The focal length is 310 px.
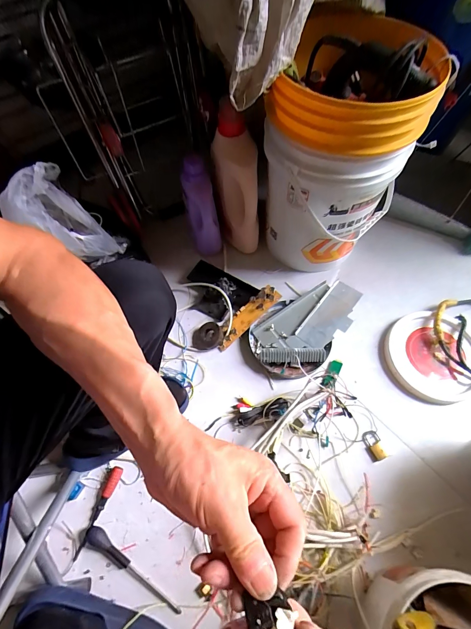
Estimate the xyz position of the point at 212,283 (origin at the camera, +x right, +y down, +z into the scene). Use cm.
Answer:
(-6.0, -8.1, 82.3)

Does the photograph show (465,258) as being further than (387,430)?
Yes

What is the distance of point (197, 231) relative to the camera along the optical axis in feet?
2.883

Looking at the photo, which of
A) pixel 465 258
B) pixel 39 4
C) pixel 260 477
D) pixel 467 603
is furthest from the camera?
pixel 465 258

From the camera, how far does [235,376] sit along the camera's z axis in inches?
29.52

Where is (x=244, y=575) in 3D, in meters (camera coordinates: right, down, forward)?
(0.006, 0.170, 0.204)

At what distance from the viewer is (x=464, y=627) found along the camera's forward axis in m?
0.453

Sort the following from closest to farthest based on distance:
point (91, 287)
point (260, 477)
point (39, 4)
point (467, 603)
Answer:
point (260, 477), point (91, 287), point (467, 603), point (39, 4)

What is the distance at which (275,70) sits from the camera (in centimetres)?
46.9

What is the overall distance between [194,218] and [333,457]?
0.666 m

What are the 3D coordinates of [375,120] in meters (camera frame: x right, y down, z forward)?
(0.216, -0.301, 0.484)

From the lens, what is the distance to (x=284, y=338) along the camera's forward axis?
0.778 m

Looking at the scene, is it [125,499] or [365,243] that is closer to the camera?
[125,499]

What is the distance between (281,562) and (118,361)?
0.189 m

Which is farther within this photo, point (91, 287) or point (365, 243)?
point (365, 243)

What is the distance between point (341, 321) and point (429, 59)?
1.695 ft

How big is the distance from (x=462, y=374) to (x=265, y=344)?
46.2 centimetres

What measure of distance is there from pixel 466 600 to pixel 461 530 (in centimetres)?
11.7

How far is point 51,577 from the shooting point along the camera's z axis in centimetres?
53.3

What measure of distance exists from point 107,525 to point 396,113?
890 millimetres

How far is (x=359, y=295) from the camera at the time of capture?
31.12 inches

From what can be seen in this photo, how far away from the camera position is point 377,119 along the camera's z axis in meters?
0.484

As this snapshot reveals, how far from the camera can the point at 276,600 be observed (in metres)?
0.196
